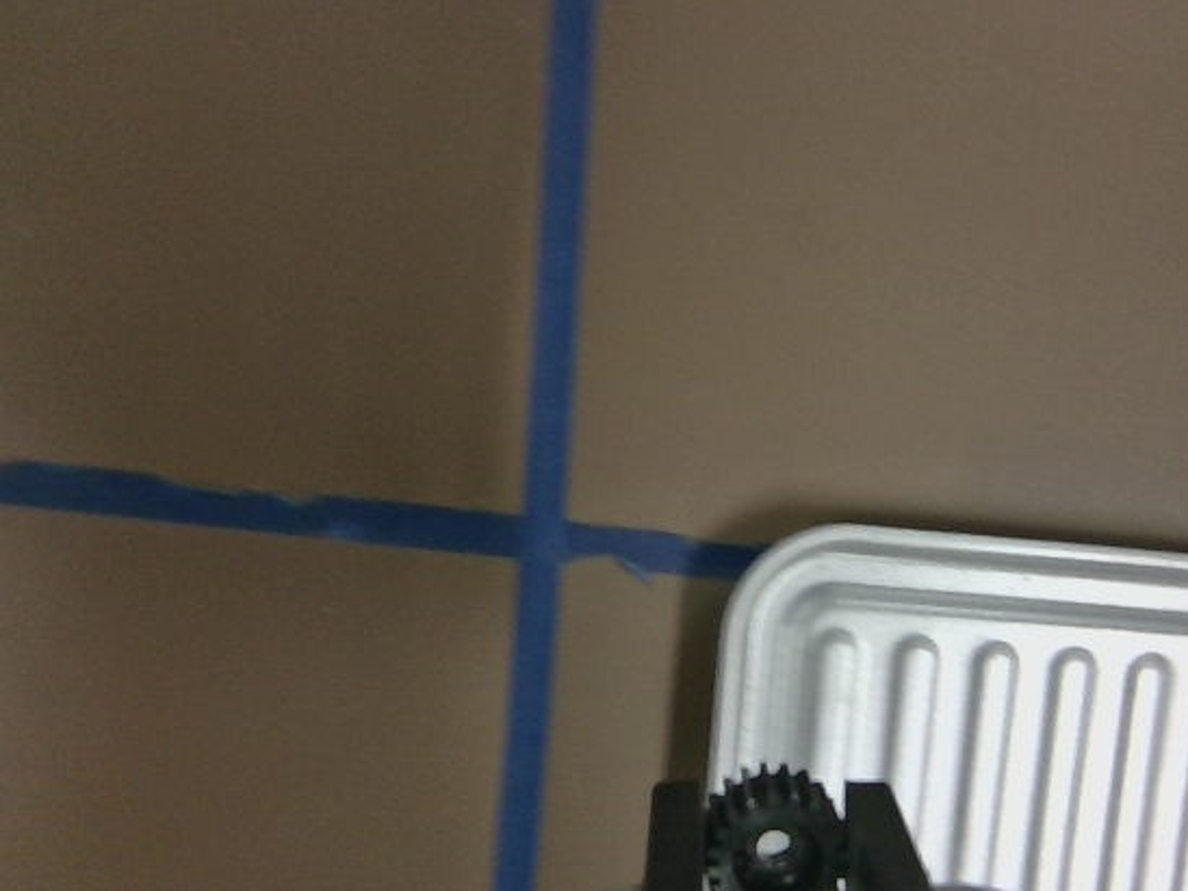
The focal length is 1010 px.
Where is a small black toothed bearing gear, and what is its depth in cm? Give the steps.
Pixel: (777, 840)
Edge pixels: (706, 849), (845, 837)
Size in pixels = sqrt((845 - 706)^2 + (849 - 837)^2) = 140 px
Physical size ≈ 1.9 cm
Depth = focal length * physical size / size in pixels = 1010 * 1.9 / 140 = 13.7 cm
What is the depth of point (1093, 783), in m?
0.251
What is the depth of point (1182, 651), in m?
0.251
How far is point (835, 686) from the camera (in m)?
0.241
